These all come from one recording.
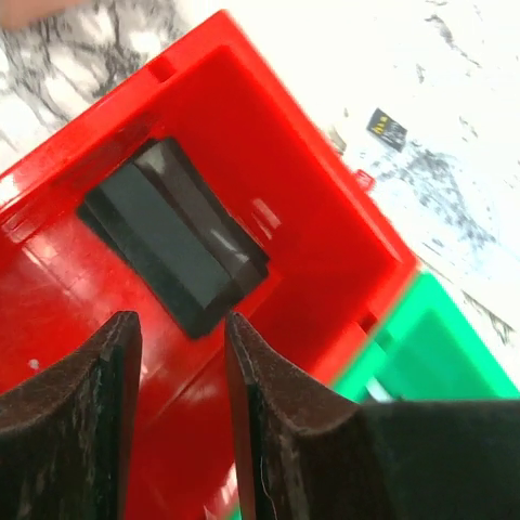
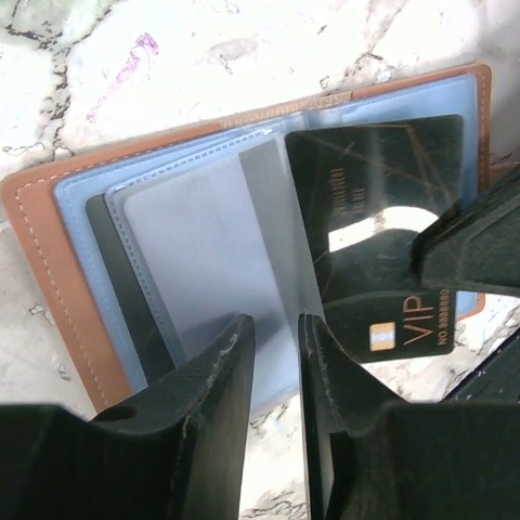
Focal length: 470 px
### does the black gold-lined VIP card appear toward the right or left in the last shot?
right

